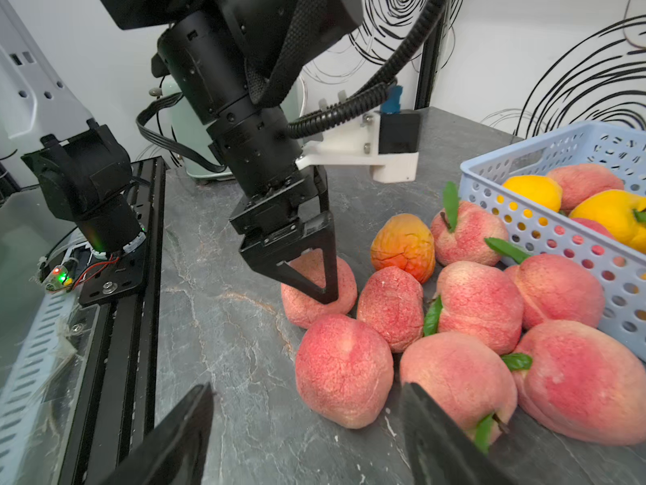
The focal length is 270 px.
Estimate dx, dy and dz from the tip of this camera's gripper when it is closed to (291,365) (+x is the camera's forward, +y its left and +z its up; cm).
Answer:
(15.1, 2.4, -5.4)

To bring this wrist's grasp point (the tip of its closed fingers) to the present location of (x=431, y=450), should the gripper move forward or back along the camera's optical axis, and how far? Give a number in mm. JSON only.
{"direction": "back", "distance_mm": 18}

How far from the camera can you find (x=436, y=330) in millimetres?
237

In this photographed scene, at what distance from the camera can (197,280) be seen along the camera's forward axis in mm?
328

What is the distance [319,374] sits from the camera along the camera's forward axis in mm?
182

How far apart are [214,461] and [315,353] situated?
109 millimetres

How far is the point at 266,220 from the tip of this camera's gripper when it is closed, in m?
0.11

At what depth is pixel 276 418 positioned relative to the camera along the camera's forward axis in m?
0.22

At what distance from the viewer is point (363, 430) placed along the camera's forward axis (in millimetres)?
209

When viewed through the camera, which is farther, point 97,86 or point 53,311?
point 97,86

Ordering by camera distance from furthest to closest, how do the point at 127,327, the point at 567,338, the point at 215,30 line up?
1. the point at 127,327
2. the point at 567,338
3. the point at 215,30

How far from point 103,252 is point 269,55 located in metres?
0.34

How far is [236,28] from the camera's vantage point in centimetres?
14.4

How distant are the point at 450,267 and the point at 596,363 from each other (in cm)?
10.0

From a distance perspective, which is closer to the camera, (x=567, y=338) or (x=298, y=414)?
(x=567, y=338)

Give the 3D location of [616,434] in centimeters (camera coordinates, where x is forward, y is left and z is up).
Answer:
(16.8, -16.9, -10.3)

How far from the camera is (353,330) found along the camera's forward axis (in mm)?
198

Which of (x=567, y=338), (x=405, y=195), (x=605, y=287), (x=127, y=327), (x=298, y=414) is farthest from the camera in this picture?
(x=405, y=195)

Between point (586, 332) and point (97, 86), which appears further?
point (97, 86)

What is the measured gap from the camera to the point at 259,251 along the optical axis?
7.24 inches

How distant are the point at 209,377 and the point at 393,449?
0.16 meters

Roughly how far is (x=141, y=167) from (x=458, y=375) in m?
0.67

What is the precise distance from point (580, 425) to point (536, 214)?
0.17 meters

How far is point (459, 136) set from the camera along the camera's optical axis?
61.0 centimetres

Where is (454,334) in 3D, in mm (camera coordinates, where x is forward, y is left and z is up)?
(199, -93, -61)

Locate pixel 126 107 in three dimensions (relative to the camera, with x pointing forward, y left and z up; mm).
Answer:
(544, 416, 265)

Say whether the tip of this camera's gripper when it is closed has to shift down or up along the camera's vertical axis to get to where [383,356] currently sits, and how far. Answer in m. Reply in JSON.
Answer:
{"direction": "down", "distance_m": 0.024}
